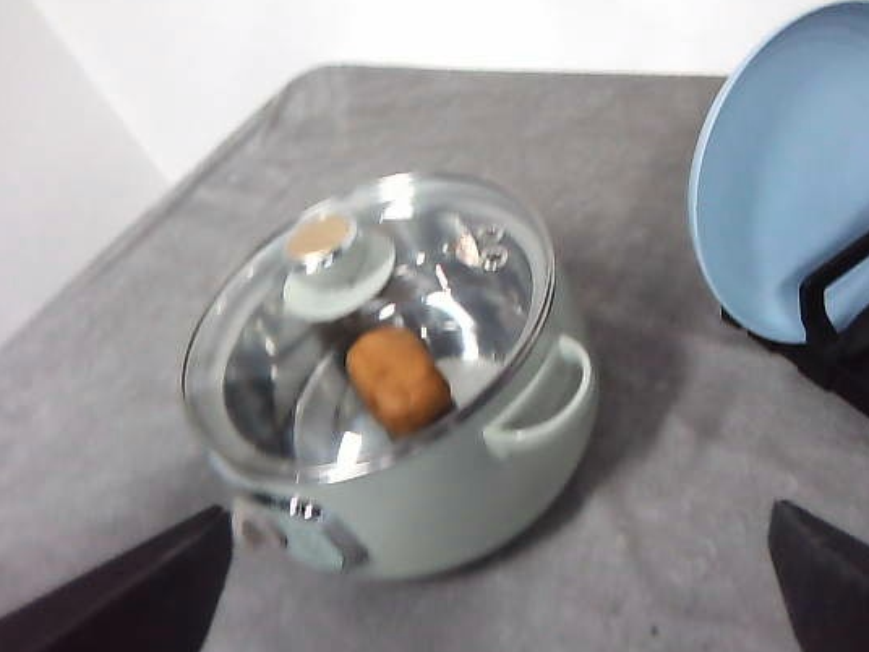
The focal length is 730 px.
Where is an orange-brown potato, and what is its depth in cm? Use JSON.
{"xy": [394, 377], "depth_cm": 45.8}
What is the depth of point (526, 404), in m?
0.39
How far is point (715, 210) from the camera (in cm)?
43.4
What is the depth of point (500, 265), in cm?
47.8
